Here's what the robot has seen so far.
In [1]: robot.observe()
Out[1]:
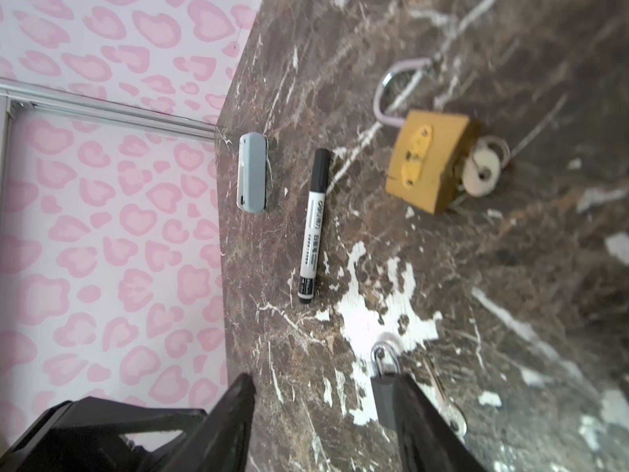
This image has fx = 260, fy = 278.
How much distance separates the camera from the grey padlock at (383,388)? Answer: Roughly 0.178m.
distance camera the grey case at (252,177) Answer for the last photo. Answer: Roughly 0.375m.
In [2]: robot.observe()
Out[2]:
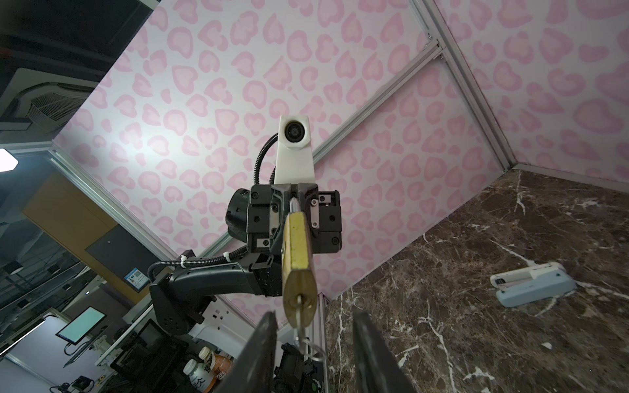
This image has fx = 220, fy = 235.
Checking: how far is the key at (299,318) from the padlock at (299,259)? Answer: Roughly 0.033m.
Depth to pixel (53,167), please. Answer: Roughly 0.666m.
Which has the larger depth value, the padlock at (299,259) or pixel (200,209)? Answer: Pixel (200,209).
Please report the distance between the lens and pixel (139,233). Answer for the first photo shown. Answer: Roughly 0.623m.
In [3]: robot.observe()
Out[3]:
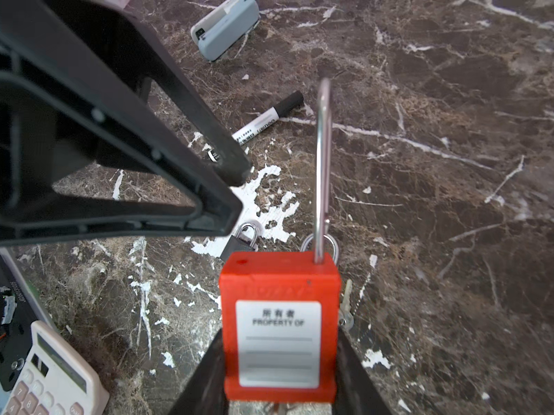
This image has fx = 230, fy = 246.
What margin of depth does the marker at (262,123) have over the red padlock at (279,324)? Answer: Roughly 0.218m.
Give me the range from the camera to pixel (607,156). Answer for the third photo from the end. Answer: Roughly 0.096m.
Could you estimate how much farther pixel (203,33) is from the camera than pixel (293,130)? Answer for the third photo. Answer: Roughly 0.063m.
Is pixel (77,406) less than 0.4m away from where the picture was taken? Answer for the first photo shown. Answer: Yes.
